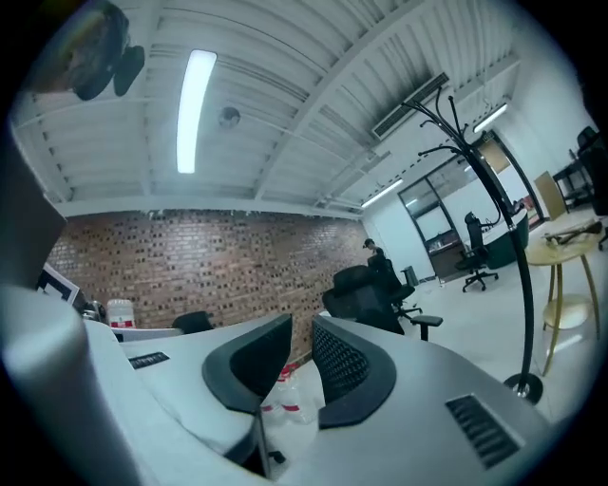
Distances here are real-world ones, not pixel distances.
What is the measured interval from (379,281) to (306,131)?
10.814ft

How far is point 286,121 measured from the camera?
7.988 feet

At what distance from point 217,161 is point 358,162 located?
372.4cm

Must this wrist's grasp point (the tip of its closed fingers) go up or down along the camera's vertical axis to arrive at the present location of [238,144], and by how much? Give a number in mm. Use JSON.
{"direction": "up", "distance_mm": 2074}

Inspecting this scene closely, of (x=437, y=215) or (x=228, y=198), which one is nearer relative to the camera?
(x=228, y=198)

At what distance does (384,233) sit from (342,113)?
621.4 cm

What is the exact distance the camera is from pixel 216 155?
8.548 ft

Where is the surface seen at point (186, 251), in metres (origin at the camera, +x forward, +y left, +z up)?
(2.376, 2.268, -0.209)

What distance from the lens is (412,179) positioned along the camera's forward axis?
5.795m

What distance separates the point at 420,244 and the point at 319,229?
5023mm

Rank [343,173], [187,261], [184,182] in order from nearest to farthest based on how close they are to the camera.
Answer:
[187,261] → [184,182] → [343,173]

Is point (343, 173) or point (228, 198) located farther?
point (343, 173)

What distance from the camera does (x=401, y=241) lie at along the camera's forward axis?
6.466 meters

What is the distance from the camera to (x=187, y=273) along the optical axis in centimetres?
223.8

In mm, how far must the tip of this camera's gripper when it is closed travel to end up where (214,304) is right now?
2984

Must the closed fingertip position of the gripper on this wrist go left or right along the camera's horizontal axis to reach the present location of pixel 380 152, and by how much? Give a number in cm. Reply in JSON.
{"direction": "right", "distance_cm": 209.7}

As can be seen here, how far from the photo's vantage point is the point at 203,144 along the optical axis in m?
2.262

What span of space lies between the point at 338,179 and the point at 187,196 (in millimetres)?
4288

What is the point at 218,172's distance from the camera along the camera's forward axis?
9.998ft

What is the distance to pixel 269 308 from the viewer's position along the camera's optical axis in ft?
9.602

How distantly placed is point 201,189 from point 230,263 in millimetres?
2149

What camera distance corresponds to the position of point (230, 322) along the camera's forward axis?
2.353 m

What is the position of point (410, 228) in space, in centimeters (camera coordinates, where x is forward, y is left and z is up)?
(614.2, -522.0, 58.7)

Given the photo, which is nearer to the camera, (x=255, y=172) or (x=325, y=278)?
(x=255, y=172)

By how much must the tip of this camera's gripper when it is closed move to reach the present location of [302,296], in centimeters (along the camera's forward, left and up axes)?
(345.1, 2.0, -138.1)

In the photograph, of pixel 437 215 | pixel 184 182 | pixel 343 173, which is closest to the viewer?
pixel 184 182

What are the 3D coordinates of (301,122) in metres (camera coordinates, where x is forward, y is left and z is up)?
(2.290, 0.037, 2.202)
